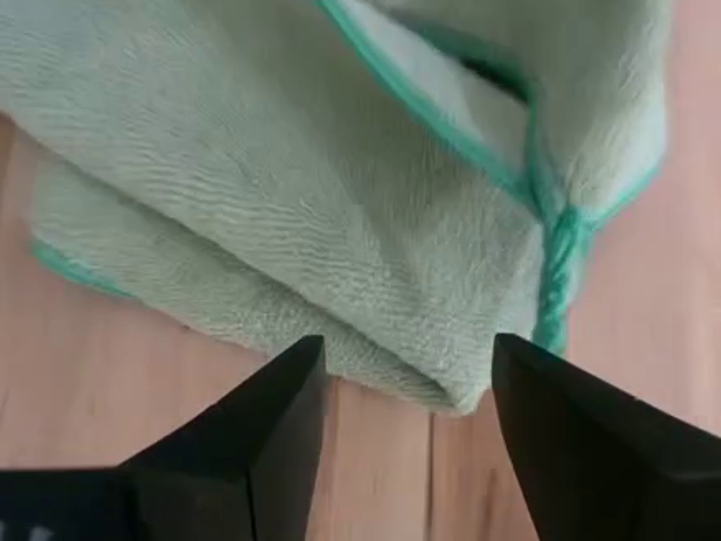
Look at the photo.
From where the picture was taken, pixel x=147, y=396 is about 6.0 inches away.
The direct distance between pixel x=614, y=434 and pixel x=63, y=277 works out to 5.8 inches.
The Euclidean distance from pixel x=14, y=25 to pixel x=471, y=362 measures 6.5 inches.
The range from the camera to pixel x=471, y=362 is 5.9 inches.
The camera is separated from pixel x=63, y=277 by 6.0 inches.
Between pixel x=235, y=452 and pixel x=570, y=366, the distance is 2.2 inches.
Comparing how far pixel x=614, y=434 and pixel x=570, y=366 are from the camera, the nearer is pixel x=614, y=434.
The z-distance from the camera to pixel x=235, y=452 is 2.4 inches.
